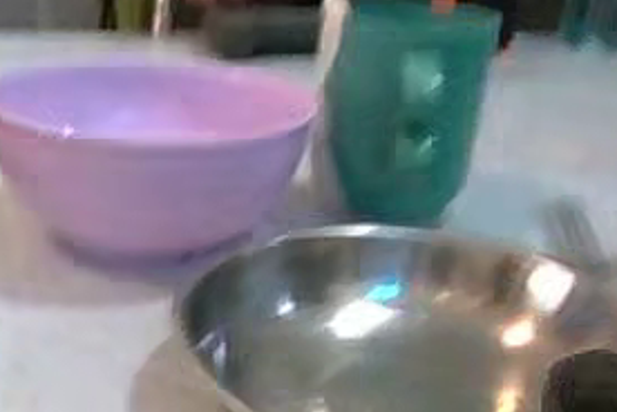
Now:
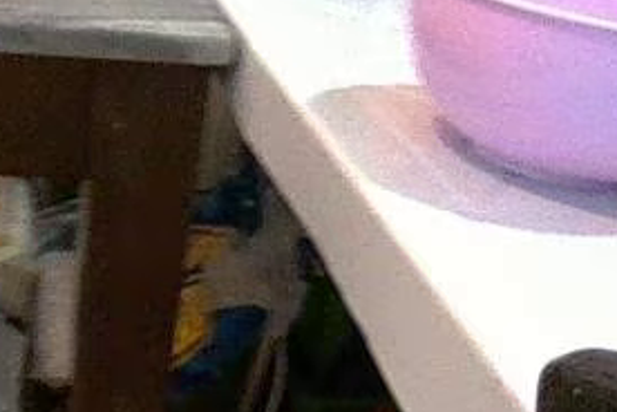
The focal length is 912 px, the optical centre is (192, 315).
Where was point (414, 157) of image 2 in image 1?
[12, 251]
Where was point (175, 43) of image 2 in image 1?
out of view
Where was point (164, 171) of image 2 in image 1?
out of view
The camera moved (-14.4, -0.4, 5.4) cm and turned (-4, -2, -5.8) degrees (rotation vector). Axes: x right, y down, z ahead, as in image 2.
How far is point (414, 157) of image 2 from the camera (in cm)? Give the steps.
In image 1: (12, 251)
Lens distortion: small
Corrected for the turn = (12, 251) rotated by (4, 2, 5.8) degrees = (54, 171)
Parallax in x = 54 - 414 = -360 px
Pixels from centre = 54 - 192 = -138 px
Depth = (focal length × move right - pixels from centre × move ahead) / parallax = (912 × (-14.4) - (-138) × 5.4) / (-360) = (-13132.8 - (-745.2)) / (-360) = -12387.6 / (-360) = 34.4 cm
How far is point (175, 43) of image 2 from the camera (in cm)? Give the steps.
In image 1: out of view, so can't triangulate
Depth by eye ≈ 44.5 cm
